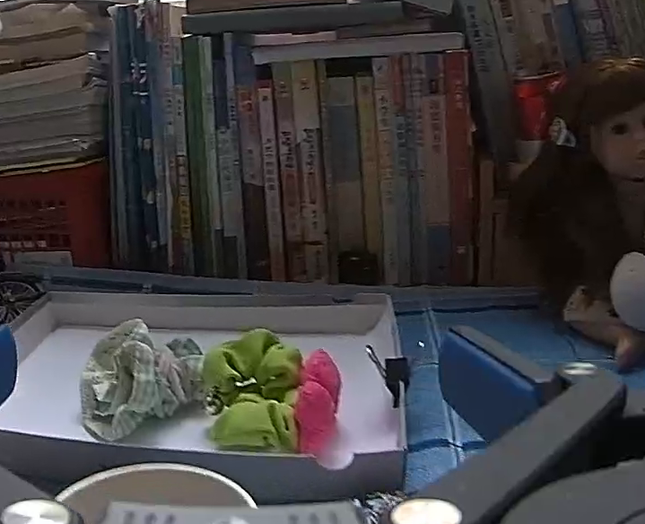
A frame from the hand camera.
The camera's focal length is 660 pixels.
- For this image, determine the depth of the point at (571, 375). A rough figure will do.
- Roughly 9 centimetres from the viewpoint.
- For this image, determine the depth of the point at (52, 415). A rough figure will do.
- Roughly 44 centimetres from the viewpoint.
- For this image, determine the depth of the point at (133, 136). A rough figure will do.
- Roughly 63 centimetres from the viewpoint.
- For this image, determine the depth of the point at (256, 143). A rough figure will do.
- Roughly 66 centimetres from the viewpoint.
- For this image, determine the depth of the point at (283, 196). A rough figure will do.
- Roughly 68 centimetres from the viewpoint.
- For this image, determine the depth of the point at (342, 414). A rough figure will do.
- Roughly 43 centimetres from the viewpoint.
